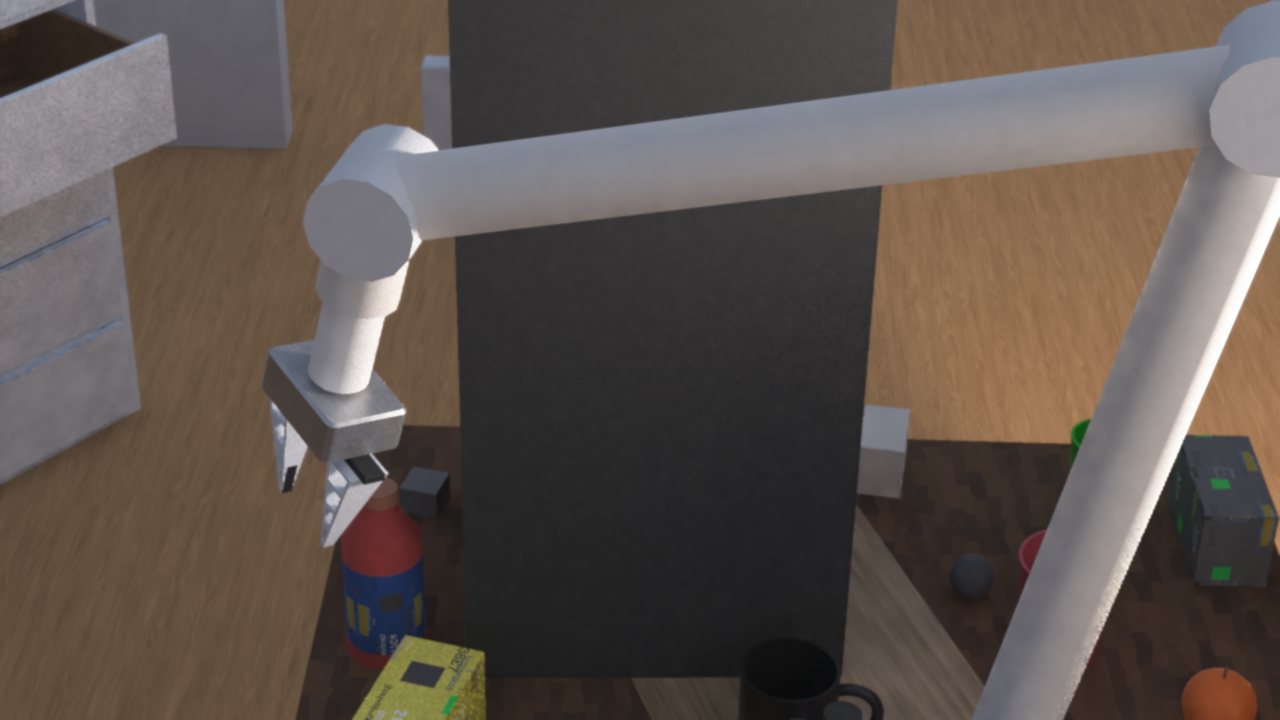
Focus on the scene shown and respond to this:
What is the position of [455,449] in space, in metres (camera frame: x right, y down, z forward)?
(-0.178, 0.086, 2.227)

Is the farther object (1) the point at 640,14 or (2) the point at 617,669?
(2) the point at 617,669

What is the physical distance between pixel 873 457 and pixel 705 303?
0.455 meters

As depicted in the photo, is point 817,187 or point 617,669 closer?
point 817,187

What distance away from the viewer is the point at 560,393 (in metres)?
1.790

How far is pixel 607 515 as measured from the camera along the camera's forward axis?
1853mm

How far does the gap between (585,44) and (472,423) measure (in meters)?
0.334

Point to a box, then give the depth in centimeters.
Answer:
(1222, 511), 203.0 centimeters

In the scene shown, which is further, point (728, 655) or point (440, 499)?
point (440, 499)

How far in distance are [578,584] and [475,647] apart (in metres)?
0.108

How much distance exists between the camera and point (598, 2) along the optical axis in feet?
5.304

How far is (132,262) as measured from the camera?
3.760 meters

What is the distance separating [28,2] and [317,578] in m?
0.834

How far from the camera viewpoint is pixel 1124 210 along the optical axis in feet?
13.028

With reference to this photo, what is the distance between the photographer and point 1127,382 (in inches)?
53.07

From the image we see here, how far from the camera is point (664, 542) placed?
186.9 centimetres

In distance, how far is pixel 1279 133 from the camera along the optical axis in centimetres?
122.7

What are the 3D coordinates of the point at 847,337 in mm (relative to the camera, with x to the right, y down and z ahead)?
(159, -17, 1769)
